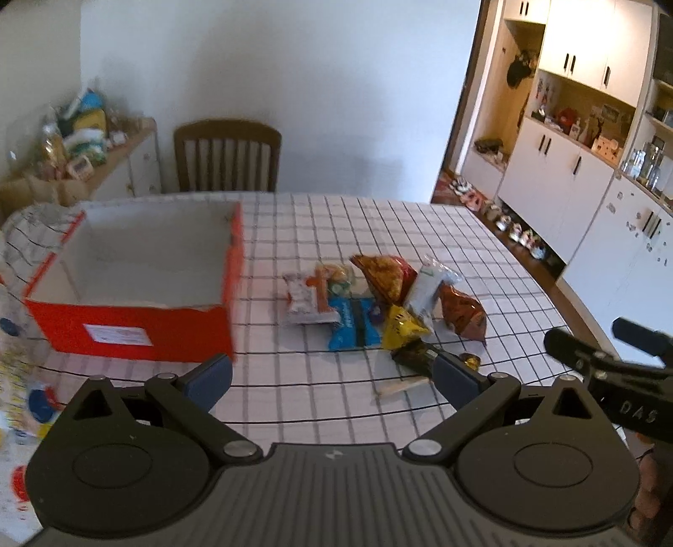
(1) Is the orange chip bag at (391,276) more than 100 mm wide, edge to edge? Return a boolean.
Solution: false
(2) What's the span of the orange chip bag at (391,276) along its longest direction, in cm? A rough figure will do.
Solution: roughly 10 cm
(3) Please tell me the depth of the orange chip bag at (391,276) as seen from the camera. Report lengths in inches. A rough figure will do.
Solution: roughly 17 in
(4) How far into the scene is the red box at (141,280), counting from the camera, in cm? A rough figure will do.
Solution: roughly 42 cm
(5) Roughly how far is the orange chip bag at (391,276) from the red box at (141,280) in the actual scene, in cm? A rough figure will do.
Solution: roughly 37 cm
